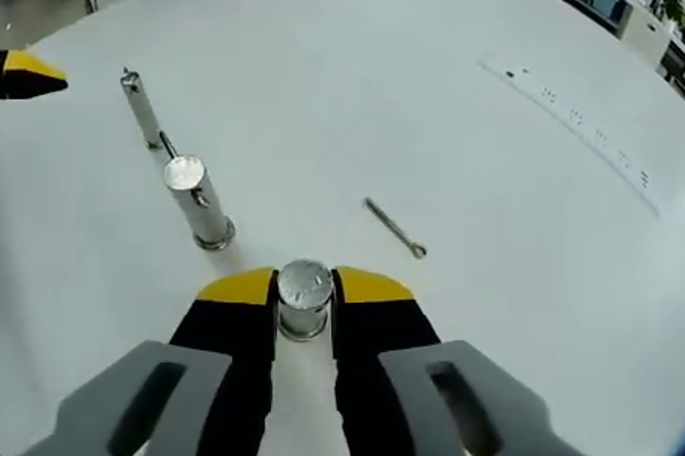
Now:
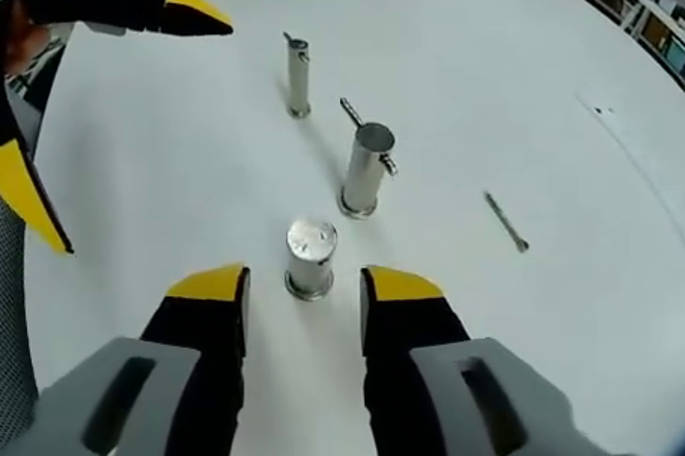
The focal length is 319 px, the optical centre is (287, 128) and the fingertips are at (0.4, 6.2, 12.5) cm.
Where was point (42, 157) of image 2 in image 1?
out of view
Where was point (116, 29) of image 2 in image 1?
out of view
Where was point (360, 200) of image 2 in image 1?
[210, 233]
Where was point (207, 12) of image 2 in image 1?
[41, 72]
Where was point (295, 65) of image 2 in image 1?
[133, 98]
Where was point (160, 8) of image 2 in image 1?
[1, 77]
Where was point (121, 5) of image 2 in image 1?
out of view
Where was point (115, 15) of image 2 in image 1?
out of view
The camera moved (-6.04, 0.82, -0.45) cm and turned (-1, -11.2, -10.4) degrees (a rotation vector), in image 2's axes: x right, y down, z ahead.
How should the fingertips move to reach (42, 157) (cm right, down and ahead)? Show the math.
Same point in image 1: out of view, so can't triangulate
Depth ~ 22.3 cm
Right of the camera ~ -21.9 cm
Down from the camera ~ 2.6 cm
Offset = (right, down, depth) - fingertips = (-21.9, 2.6, 22.3) - (0.4, 6.2, 12.5) = (-22.3, -3.6, 9.8) cm
Between the fingers? no
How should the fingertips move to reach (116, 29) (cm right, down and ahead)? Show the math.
Same point in image 1: out of view, so can't triangulate
Depth ~ 17.9 cm
Right of the camera ~ -11.1 cm
Down from the camera ~ -6.5 cm
Offset = (right, down, depth) - fingertips = (-11.1, -6.5, 17.9) - (0.4, 6.2, 12.5) = (-11.5, -12.7, 5.4) cm
Between the fingers? no
